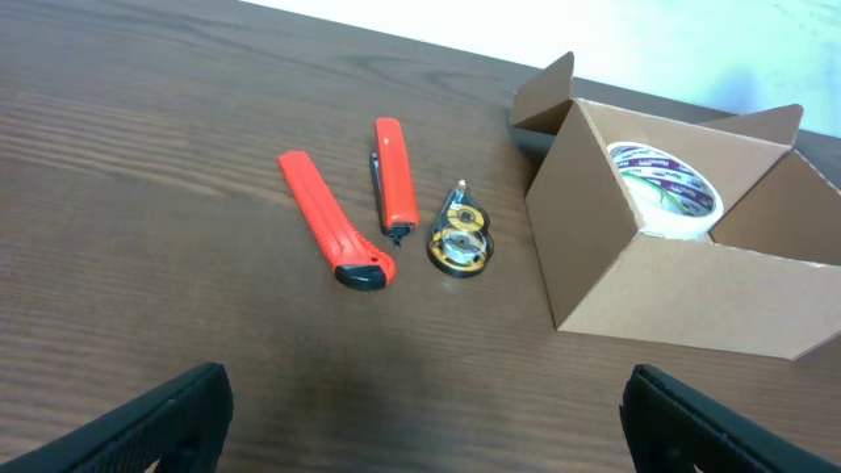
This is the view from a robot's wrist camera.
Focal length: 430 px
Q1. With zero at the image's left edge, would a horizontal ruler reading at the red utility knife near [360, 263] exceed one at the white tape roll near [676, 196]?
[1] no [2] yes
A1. [1] no

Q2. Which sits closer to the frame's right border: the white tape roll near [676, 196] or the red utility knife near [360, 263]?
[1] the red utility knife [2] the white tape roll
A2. [2] the white tape roll

